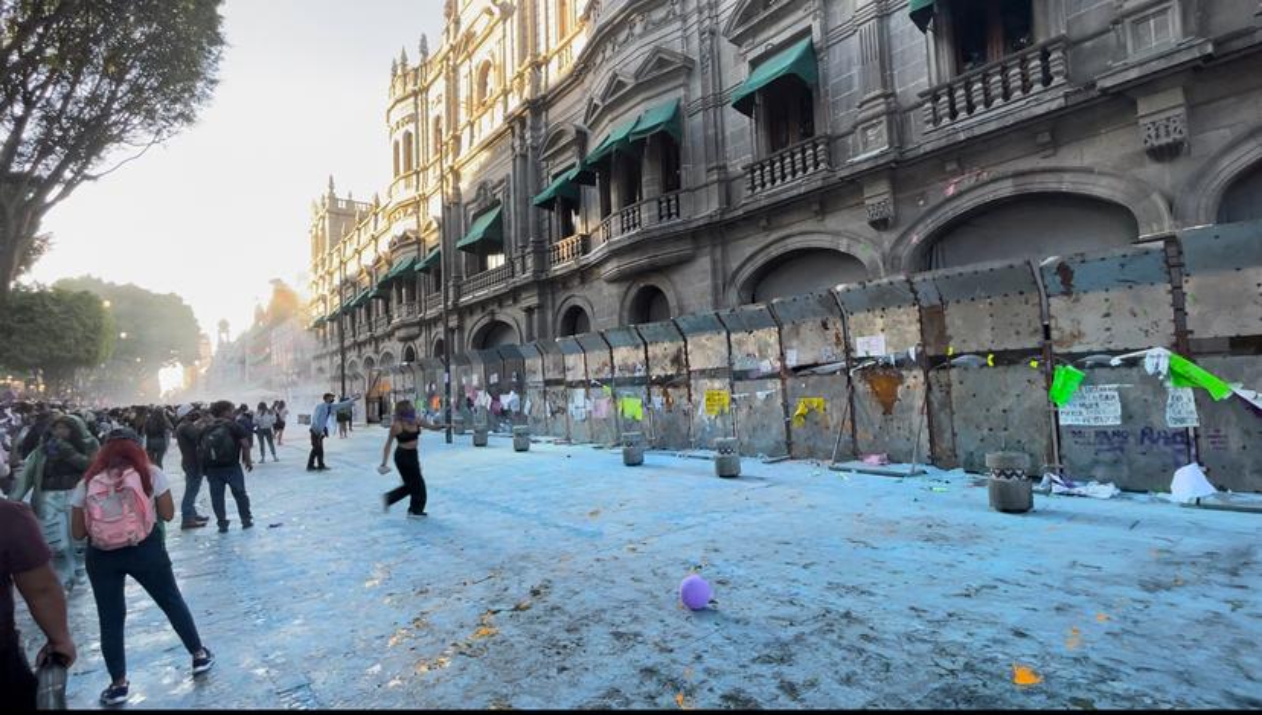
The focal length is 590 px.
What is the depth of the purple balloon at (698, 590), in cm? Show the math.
Edges: (696, 574), (696, 611)
Real size ~ 26.3 cm
Size in the image = 611 - 574 = 37 px
Distance from the camera = focal length * real size / size in the image = 590 * 26.3 / 37 = 419.4 cm
